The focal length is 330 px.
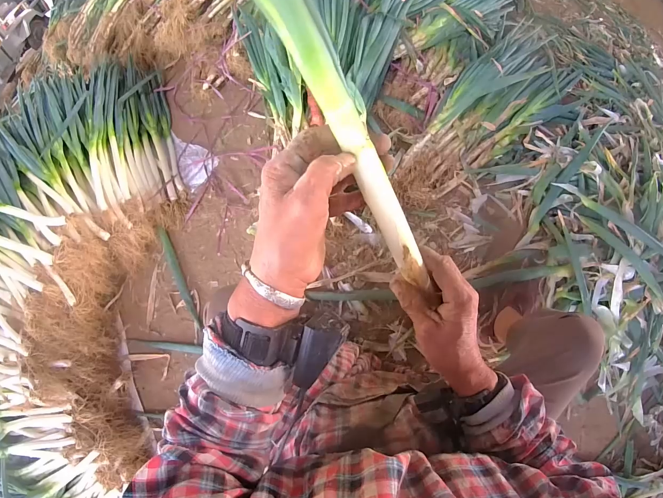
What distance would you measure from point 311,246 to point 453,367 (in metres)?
0.187

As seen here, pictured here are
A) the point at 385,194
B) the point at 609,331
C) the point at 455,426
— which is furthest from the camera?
the point at 609,331

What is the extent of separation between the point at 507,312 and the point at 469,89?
27.74 inches

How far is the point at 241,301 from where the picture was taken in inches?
9.40

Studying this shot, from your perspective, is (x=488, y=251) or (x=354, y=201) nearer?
(x=354, y=201)

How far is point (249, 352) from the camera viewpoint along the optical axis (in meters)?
0.238

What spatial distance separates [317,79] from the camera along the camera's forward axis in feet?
0.657

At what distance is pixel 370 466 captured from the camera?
0.211 meters

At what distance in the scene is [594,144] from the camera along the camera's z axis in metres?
0.786

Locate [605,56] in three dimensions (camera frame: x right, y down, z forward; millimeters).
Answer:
(1413, -978, 1015)

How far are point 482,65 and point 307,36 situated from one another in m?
1.047

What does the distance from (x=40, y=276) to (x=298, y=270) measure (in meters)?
0.928

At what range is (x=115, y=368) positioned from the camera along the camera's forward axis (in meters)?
0.818

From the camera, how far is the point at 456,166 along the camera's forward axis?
3.080 ft

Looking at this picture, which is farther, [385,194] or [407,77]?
[407,77]

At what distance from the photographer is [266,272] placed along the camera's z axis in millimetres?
229

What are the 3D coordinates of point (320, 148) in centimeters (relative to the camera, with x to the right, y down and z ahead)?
(-0.8, -7.7, 24.4)

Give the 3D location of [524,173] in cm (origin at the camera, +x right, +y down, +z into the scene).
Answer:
(60.3, -23.4, 88.3)

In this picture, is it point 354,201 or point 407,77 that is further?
point 407,77

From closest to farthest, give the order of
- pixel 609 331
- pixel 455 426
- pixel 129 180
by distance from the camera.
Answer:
pixel 455 426 < pixel 609 331 < pixel 129 180

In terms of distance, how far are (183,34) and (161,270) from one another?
3.324ft

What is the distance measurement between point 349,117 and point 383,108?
0.893m

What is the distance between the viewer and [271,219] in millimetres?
223
